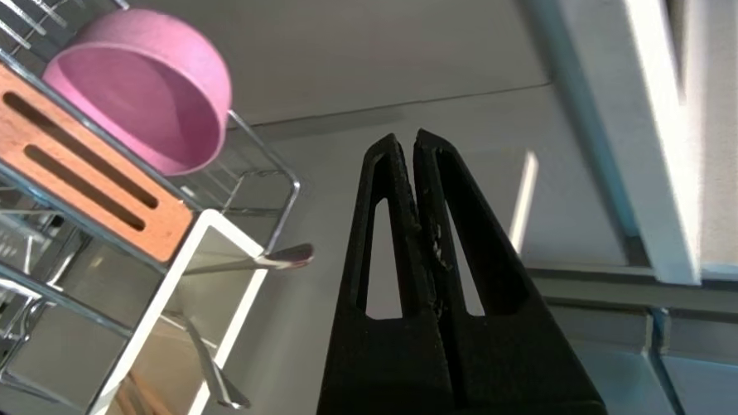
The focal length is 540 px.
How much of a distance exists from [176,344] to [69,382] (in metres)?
0.073

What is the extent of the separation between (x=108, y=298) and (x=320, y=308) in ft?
0.499

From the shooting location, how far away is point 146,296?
1.169 ft

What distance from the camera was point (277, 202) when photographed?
466 mm

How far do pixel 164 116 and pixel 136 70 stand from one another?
1.39 inches

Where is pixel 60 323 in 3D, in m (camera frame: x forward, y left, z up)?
(0.403, 0.233, -0.087)

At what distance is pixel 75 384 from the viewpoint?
0.353 meters

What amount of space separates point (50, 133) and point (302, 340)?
22.3 cm

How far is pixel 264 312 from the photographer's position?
446 millimetres

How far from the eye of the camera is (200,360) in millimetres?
387

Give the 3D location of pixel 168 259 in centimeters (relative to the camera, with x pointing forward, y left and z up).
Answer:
(35.6, 13.4, -3.4)

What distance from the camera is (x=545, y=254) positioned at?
61.1 cm

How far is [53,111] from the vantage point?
303 millimetres

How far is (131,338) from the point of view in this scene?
336 millimetres

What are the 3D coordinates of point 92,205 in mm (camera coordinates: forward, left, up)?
(321, 167, 1)

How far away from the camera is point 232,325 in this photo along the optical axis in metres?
0.398
